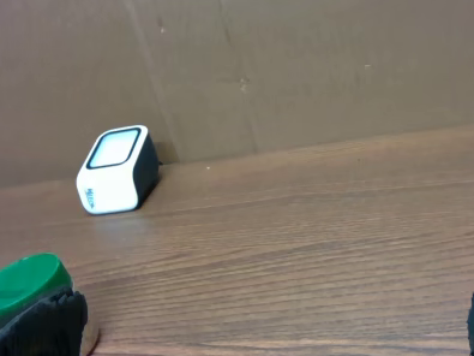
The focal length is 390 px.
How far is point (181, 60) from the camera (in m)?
0.611
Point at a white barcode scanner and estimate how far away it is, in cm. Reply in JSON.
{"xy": [118, 177], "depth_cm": 54.2}
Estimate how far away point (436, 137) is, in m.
0.572
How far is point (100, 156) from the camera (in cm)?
57.9
